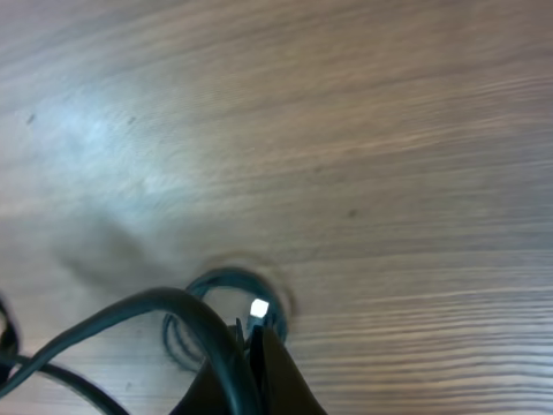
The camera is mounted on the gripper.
farther from camera (the spot at pixel [120, 179] vs the spot at pixel [493, 142]):
the spot at pixel [120, 179]
Euclidean the spot at pixel [110, 264]–the spot at pixel [120, 179]:
8 centimetres
depth of the spot at pixel [110, 264]:
35 centimetres
measured depth of the spot at pixel [262, 96]:
31 centimetres
camera range to the spot at pixel [77, 291]:
36 centimetres
